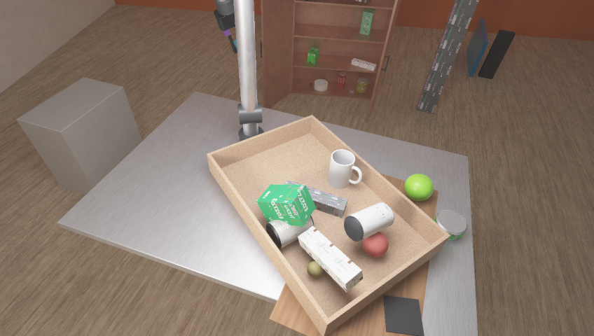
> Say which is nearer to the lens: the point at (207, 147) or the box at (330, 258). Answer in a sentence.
Between the point at (207, 147) and the box at (330, 258), the one closer to the camera is the box at (330, 258).
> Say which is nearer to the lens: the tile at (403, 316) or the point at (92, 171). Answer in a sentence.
Between the tile at (403, 316) and the point at (92, 171), the one closer to the camera is the tile at (403, 316).
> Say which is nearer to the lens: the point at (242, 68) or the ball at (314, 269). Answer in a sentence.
Between the point at (242, 68) and the ball at (314, 269), the one closer to the camera is the ball at (314, 269).
